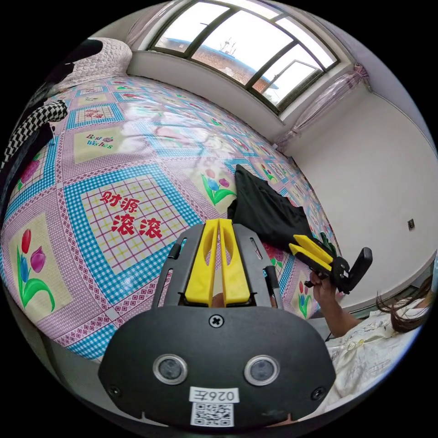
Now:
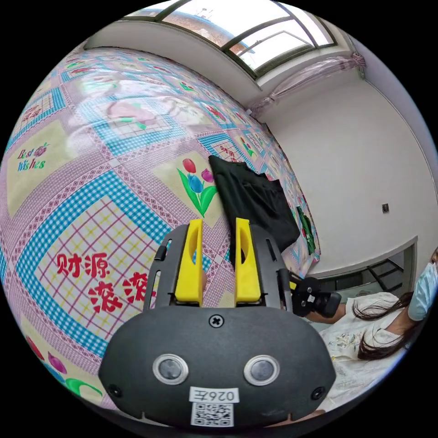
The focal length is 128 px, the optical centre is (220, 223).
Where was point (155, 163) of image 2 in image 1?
[185, 166]
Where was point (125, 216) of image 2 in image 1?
[159, 187]
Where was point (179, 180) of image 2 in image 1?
[201, 180]
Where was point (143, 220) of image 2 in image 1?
[170, 193]
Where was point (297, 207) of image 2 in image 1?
[320, 233]
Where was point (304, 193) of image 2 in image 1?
[330, 223]
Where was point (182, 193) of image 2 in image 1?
[201, 187]
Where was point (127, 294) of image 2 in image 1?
[141, 228]
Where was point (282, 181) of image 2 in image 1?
[305, 207]
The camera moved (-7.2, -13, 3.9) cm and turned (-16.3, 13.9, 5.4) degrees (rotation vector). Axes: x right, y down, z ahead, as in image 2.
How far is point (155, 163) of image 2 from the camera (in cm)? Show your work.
Match in image 1: (185, 166)
Lens distortion: too large to triangulate
Estimated depth ≈ 23.8 cm
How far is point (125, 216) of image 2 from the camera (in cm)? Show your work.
Match in image 1: (159, 187)
Lens distortion: too large to triangulate
Estimated depth ≈ 17.0 cm
